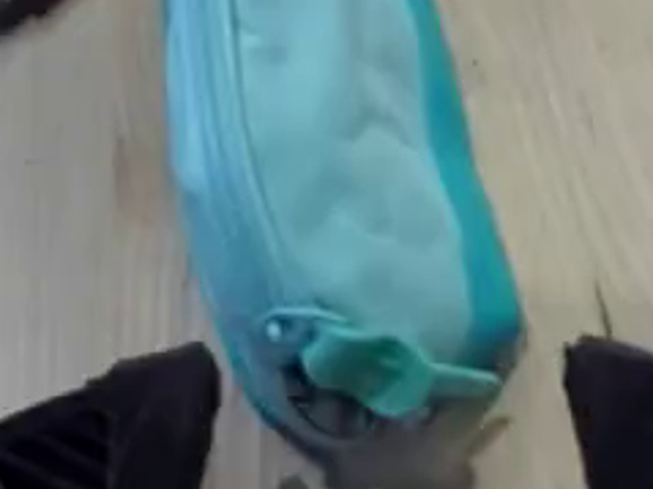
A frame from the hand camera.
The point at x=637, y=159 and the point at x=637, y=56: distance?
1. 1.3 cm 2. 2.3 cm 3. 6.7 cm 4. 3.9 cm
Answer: 4. 3.9 cm
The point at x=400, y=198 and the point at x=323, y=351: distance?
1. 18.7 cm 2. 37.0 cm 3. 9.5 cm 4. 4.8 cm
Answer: 4. 4.8 cm
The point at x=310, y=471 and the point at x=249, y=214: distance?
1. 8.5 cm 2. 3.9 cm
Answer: 1. 8.5 cm
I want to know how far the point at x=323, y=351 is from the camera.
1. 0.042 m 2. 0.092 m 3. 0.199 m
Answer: 3. 0.199 m
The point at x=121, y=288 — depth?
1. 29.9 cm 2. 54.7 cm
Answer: 1. 29.9 cm
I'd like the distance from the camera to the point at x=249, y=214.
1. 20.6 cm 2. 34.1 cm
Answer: 1. 20.6 cm
